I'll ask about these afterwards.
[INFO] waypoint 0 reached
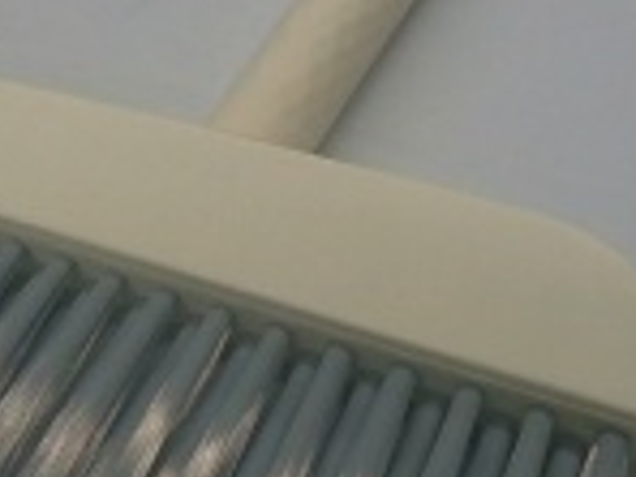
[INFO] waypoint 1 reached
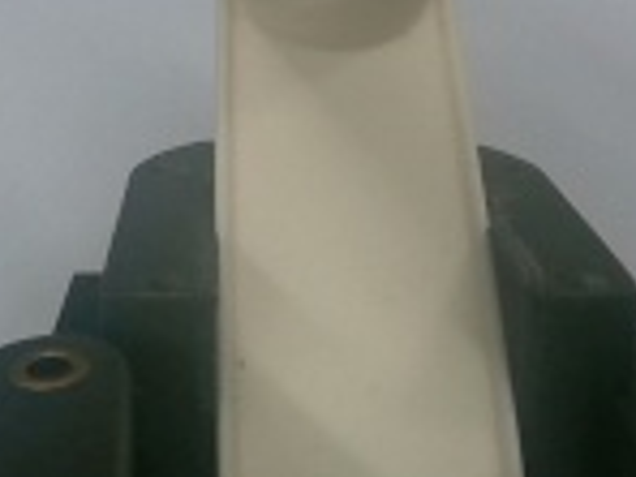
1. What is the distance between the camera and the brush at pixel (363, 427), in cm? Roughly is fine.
around 8 centimeters
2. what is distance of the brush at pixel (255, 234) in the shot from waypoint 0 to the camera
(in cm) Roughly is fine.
around 15 centimeters
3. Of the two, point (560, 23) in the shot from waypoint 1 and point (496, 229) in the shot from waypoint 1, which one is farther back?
point (560, 23) in the shot from waypoint 1
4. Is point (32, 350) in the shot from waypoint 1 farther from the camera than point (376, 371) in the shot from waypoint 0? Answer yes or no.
no
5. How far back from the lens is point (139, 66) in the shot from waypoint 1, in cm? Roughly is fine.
around 25 centimeters
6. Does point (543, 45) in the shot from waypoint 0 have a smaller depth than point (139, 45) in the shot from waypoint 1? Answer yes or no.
yes
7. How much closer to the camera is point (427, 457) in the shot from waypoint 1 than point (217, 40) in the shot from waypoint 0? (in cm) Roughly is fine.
14 centimeters
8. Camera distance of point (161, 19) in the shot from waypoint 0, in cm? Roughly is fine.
around 22 centimeters
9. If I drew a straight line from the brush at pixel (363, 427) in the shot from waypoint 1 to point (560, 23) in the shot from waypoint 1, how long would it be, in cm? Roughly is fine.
around 20 centimeters
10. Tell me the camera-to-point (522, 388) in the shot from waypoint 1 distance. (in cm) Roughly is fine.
around 8 centimeters
